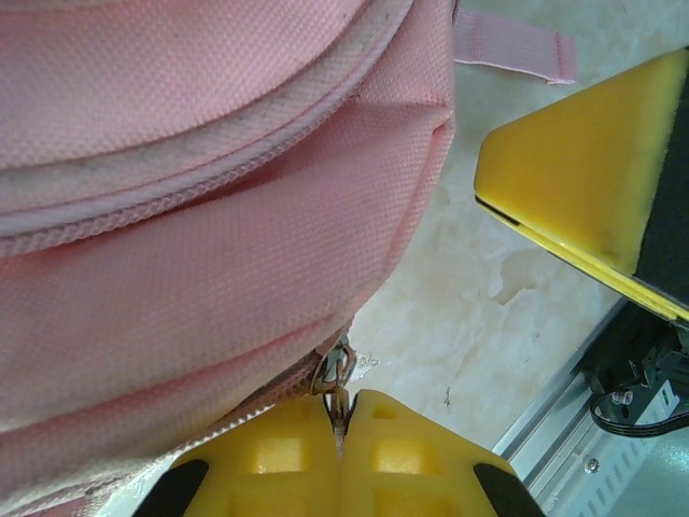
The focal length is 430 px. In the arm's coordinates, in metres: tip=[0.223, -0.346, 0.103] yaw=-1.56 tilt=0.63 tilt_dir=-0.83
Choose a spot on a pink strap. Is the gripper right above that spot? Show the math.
Pink strap: pixel (493, 40)
Going straight down, the gripper lands at: (237, 336)
Offset right in the picture ≈ 0.130 m
Offset up in the picture ≈ 0.142 m
Picture right, in the arm's axes = (cos(yaw), sin(yaw)) = (cos(-1.56), sin(-1.56)) = (0.011, -1.000)
Picture up, in the arm's axes = (-sin(yaw), cos(yaw)) = (1.000, 0.011)
Move = offset right · picture right + offset up · picture up = 0.130 · (0.011, -1.000) + 0.142 · (1.000, 0.011) = (0.143, -0.128) m
Goal = tip + move = (0.223, -0.346) + (0.143, -0.128) = (0.366, -0.474) m
Length of the move = √(0.143² + (-0.128)²) = 0.192 m
Lined up (within 0.02 m)? 0.192 ≥ 0.02, so no
